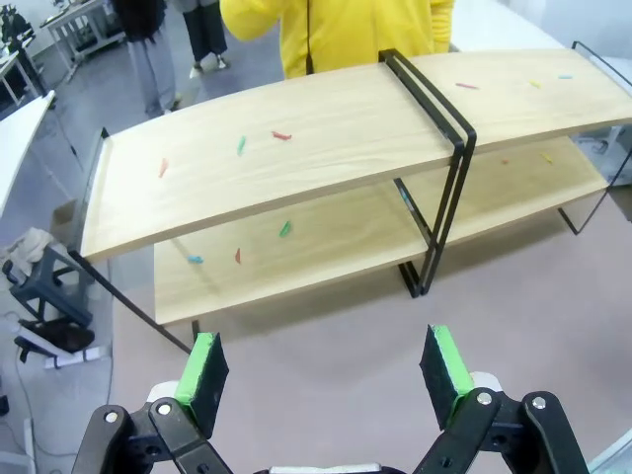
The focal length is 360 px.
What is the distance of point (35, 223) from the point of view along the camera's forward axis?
6.559 ft

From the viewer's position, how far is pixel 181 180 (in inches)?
13.85

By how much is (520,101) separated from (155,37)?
2.520m

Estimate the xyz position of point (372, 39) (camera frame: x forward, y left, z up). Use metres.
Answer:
(0.698, -0.120, 0.447)

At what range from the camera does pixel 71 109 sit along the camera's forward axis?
2.912 meters

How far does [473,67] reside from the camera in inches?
16.66

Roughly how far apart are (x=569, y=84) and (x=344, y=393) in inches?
23.50

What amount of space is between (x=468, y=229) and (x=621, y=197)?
6.551 ft

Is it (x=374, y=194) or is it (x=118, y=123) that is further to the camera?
(x=118, y=123)

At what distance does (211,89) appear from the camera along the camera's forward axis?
9.199ft

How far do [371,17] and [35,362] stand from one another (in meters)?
2.191

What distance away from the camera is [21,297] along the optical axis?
1.323 m

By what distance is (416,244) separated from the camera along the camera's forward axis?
49.2cm

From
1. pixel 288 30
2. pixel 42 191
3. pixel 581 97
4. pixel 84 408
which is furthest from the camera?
pixel 42 191

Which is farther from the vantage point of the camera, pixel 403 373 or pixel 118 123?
pixel 118 123

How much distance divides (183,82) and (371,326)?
3151 millimetres

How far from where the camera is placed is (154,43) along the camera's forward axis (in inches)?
82.12

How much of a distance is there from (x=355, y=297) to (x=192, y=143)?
1.269 feet

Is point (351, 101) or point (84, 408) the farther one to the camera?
point (84, 408)

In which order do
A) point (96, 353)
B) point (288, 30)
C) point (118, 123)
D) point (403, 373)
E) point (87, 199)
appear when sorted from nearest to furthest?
point (87, 199) < point (403, 373) < point (288, 30) < point (96, 353) < point (118, 123)

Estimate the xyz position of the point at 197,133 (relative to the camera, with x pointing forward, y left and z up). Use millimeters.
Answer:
(392, 142, 128)

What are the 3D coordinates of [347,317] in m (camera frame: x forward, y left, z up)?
(0.611, -0.050, -0.129)

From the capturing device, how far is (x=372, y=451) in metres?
0.485
